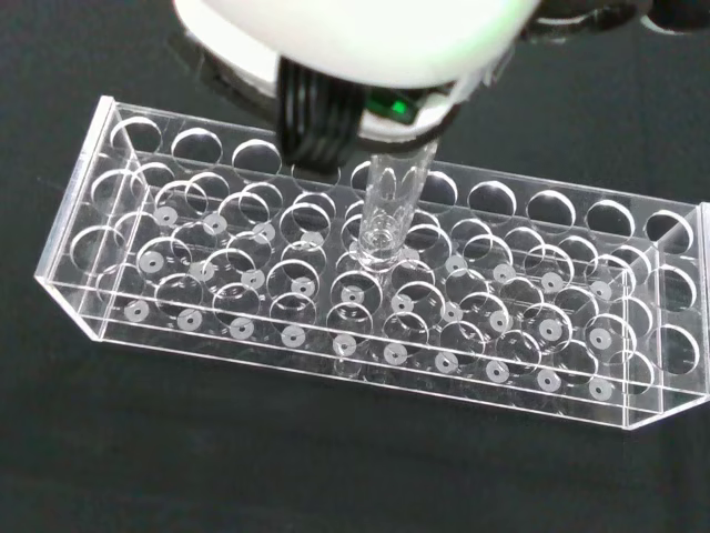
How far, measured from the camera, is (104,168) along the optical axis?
0.272m

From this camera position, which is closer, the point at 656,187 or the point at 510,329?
the point at 510,329

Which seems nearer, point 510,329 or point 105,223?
point 105,223

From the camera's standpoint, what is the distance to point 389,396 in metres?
0.307

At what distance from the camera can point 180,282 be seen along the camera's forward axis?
0.313 m

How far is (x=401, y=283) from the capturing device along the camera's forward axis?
1.058 feet

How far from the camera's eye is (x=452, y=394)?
309 mm

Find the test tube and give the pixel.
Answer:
[392, 204]

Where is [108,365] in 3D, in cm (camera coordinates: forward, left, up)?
(30.1, 11.0, -4.3)

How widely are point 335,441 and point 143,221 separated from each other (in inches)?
5.33

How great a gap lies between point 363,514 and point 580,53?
0.917 ft

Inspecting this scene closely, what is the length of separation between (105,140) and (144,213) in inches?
2.23

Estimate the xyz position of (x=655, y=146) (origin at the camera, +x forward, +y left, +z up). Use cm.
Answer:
(37.1, -16.1, 6.6)

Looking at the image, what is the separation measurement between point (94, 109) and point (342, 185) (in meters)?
0.134

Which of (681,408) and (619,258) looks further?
(619,258)

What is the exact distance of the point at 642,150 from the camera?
1.213 feet

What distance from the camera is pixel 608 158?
36.6cm

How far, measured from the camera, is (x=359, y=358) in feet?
1.019
